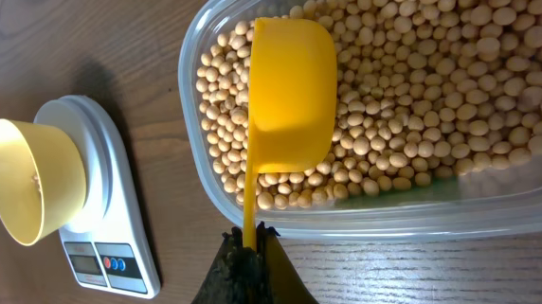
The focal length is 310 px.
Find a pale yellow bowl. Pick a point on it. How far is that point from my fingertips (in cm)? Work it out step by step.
Where the fingertips would meet: at (239, 260), depth ~ 9.5 cm
Pale yellow bowl: at (31, 150), depth ~ 24.9 cm
Ahead = object depth - fingertip depth = 24.9 - 9.5 = 15.4 cm
Right of the fingertips ~ -17.0 cm
Down from the fingertips ~ -3.3 cm
Distance = sqrt(ahead**2 + right**2 + down**2) = sqrt(15.4**2 + (-17.0)**2 + (-3.3)**2) = 23.2 cm
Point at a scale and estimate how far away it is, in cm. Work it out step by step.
Pixel: (103, 239)
Edge pixels: (67, 95), (118, 292)
Size in pixels = sqrt((118 - 67)**2 + (292 - 95)**2) = 203 px
Real size ~ 21.7 cm
Depth = focal length * real size / size in pixels = 310 * 21.7 / 203 = 33.1 cm
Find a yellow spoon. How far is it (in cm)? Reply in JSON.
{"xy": [293, 67], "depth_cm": 11.2}
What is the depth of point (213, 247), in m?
0.26
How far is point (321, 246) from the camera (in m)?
0.21
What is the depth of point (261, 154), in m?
0.11
